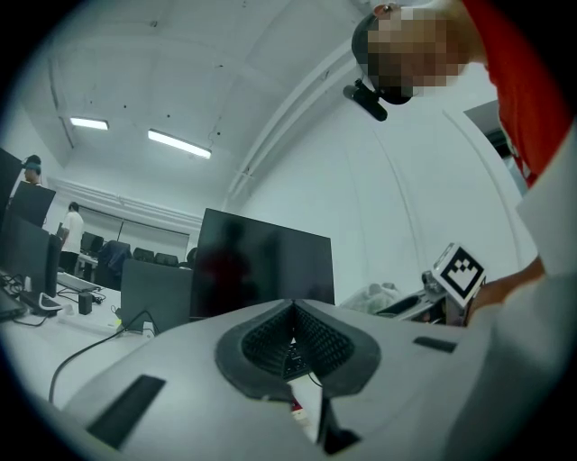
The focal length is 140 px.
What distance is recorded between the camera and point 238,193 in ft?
10.652

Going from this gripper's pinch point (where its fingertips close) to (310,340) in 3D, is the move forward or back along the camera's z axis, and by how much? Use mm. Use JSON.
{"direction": "back", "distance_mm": 36}

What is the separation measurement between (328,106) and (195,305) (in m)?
2.354

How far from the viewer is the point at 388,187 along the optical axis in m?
0.722

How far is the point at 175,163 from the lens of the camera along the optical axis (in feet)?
8.337

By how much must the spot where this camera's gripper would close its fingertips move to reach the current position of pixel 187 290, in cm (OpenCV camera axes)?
(-36.1, 15.7, 27.7)

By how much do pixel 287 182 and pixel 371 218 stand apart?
129.1 centimetres

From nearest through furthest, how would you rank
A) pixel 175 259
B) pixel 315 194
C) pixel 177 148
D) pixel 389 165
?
1. pixel 389 165
2. pixel 315 194
3. pixel 175 259
4. pixel 177 148

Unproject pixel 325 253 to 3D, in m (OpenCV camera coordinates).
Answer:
(0.191, 0.122, 0.689)

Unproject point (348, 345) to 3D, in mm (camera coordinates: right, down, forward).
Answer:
(26, 51, 47)

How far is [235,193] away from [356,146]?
2987 millimetres

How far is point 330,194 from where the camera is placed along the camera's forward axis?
1116mm

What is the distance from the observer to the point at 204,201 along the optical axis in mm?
3183

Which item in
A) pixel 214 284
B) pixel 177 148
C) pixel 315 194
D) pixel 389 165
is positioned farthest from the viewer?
pixel 177 148

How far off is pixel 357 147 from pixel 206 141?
2.932 metres

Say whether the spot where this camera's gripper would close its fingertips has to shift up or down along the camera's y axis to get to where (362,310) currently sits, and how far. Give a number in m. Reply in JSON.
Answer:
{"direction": "down", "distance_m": 0.281}

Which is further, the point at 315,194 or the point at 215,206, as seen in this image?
the point at 215,206

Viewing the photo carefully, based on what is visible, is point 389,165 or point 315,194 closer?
point 389,165

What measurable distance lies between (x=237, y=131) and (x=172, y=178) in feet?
6.987

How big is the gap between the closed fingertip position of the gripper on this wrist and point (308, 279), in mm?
508

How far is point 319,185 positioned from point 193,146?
2.279 meters

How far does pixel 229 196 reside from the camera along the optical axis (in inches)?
134.65

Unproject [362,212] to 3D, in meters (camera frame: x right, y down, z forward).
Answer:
(0.493, -0.122, 0.841)

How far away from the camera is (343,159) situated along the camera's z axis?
107.5 centimetres

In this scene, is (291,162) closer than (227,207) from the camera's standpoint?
Yes

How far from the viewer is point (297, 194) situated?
1.536 metres

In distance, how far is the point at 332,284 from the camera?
65.4 centimetres
